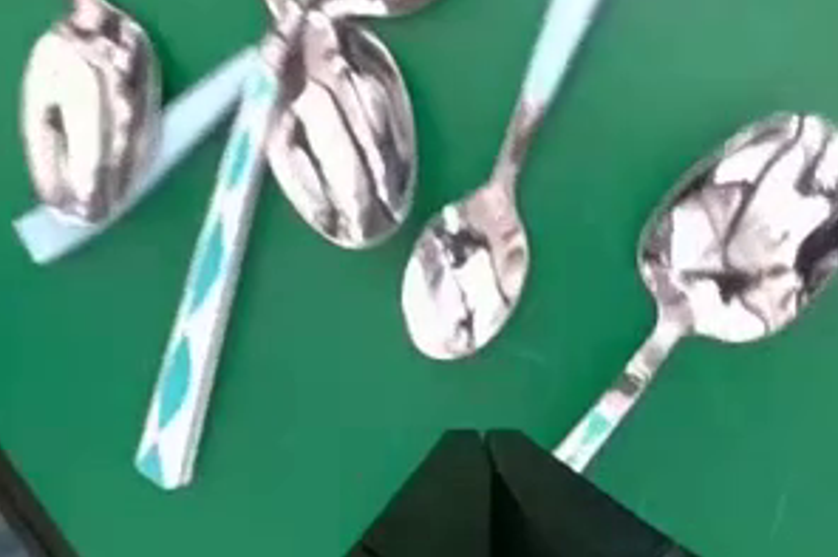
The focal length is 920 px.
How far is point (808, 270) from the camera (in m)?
0.203
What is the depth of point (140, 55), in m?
0.244
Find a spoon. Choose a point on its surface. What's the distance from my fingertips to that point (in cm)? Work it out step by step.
Where the fingertips would meet: pixel (477, 464), depth ≈ 10.9 cm
Spoon: pixel (754, 230), depth ≈ 20.4 cm
Ahead = object depth - fingertip depth = 20.4 - 10.9 = 9.5 cm
Right of the fingertips ≈ 7.1 cm
Down from the fingertips ≈ -3.6 cm
Distance = sqrt(ahead^2 + right^2 + down^2) = sqrt(9.5^2 + 7.1^2 + (-3.6)^2) = 12.4 cm
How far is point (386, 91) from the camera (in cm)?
22.6
